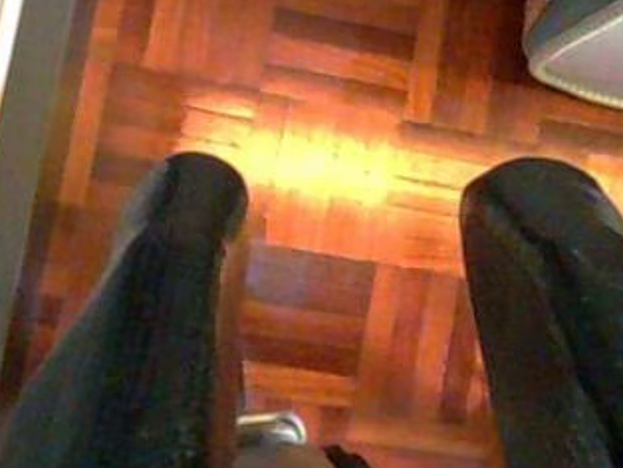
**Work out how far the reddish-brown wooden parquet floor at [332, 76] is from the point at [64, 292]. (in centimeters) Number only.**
27.8

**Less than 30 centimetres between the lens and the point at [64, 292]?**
No

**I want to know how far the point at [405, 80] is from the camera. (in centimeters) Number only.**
68.2

